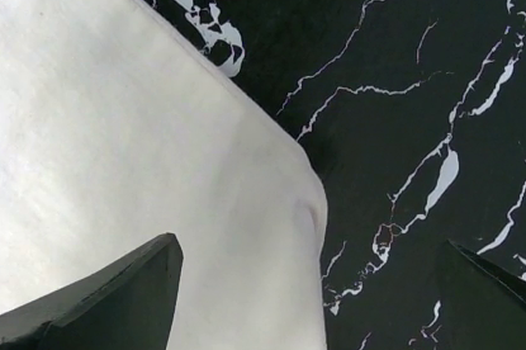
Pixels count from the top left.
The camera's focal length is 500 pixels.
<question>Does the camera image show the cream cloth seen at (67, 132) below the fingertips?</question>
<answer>No.</answer>
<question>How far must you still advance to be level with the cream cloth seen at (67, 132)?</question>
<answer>Around 0.03 m to go.</answer>
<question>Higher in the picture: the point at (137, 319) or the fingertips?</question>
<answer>The fingertips are higher in the picture.</answer>
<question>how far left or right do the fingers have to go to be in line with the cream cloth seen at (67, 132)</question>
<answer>My estimate is 0.07 m left.</answer>
